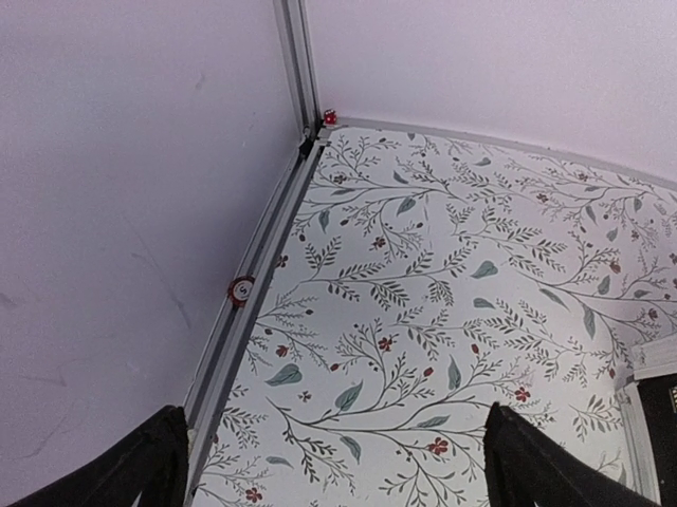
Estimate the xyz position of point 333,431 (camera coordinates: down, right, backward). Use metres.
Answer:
(0.157, -0.001, -0.282)

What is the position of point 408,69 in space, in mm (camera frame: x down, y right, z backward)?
(-244, 100, -441)

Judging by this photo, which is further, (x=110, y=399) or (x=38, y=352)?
(x=110, y=399)

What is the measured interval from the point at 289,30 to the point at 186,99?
21.2 centimetres

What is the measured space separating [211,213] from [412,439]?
290 millimetres

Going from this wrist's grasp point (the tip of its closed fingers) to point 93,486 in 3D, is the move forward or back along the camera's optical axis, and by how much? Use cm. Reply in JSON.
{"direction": "back", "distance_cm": 4.3}

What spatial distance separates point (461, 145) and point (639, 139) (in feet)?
0.956

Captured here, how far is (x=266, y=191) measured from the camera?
1.557ft

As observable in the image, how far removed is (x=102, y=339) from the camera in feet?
0.752

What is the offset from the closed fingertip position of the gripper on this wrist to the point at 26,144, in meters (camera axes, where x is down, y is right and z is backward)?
(-0.111, -0.175, -0.053)

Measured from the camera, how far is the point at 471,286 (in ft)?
1.133

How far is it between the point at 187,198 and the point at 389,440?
0.925 ft

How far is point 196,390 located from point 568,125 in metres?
0.593

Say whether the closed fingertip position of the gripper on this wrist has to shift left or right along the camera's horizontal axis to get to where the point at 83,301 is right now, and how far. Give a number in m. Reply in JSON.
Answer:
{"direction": "left", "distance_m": 0.177}

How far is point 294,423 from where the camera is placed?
28.9 centimetres

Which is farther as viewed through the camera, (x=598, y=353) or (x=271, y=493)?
(x=598, y=353)

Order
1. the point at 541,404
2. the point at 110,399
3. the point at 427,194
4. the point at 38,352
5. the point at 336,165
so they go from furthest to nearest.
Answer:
the point at 336,165 > the point at 427,194 > the point at 541,404 > the point at 110,399 > the point at 38,352

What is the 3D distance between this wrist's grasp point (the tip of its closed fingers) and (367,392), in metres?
0.220

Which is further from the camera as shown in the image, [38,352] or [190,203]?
[190,203]

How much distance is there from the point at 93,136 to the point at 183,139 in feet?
0.334

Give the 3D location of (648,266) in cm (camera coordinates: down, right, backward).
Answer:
(2.2, 38.8, -32.8)

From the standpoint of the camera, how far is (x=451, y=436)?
268mm

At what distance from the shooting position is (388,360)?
313 mm

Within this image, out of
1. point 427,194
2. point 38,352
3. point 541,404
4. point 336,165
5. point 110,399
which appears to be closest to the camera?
point 38,352

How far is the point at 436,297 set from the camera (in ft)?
1.128

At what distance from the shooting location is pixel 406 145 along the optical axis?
1.540ft

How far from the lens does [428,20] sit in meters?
0.374
